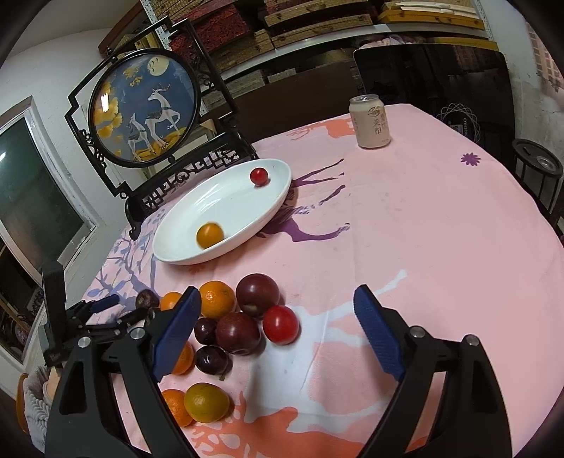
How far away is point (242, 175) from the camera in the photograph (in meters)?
0.42

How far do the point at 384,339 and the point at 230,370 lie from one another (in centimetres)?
14.4

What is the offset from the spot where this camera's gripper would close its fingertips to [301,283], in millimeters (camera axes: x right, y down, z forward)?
(21, 15, 74)

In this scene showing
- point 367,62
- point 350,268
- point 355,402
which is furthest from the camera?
point 367,62

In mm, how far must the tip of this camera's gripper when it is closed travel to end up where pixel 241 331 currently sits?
57

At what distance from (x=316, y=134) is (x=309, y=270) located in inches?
15.31

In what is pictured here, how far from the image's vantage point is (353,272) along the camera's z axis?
187 millimetres

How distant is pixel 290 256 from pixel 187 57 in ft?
1.64

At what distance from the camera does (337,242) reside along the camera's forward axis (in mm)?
221

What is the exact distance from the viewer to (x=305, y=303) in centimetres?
18.6

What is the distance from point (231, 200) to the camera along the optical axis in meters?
0.38

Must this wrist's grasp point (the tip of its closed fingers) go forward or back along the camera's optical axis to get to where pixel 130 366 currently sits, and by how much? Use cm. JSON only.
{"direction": "back", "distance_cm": 8.1}

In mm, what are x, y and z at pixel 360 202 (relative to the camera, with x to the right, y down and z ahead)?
(99, -34, 250)

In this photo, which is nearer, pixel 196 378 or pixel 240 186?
pixel 196 378

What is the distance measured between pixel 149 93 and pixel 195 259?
433 mm

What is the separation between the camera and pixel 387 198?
0.23 m

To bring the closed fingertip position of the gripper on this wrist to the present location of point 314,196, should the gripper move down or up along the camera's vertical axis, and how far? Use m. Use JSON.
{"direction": "up", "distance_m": 0.084}

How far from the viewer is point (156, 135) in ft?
1.41

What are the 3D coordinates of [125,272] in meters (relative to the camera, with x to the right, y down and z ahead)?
(-0.327, 0.090, 0.372)

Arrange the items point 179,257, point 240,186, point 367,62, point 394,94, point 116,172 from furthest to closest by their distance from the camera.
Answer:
point 116,172, point 394,94, point 367,62, point 240,186, point 179,257

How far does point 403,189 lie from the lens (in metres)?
0.23

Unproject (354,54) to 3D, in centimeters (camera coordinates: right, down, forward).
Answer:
(34.4, -80.4, 70.0)

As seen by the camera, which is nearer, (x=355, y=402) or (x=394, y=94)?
(x=355, y=402)

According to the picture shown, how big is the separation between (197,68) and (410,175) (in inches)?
19.29

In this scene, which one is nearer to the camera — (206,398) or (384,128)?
(206,398)

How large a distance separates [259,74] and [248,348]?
124.5cm

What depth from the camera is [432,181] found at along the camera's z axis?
8.64 inches
